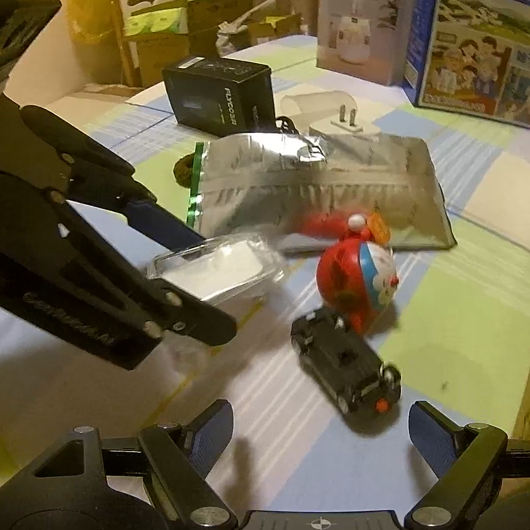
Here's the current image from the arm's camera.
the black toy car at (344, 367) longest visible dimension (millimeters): 68
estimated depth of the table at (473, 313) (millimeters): 238
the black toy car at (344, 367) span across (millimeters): 33
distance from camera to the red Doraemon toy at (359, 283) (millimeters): 196
